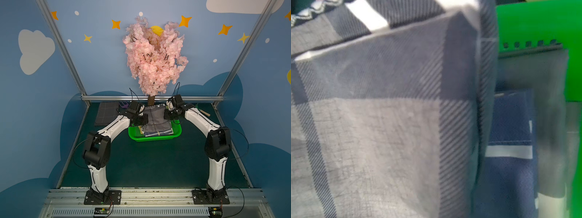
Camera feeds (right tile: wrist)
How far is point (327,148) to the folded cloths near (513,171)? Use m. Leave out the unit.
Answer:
0.117
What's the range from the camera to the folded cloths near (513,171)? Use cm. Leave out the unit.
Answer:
12.7
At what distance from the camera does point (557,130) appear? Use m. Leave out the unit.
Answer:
0.132
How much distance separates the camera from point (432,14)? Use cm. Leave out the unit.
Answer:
7.1
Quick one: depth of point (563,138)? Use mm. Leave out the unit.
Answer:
132
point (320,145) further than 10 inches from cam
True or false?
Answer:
False
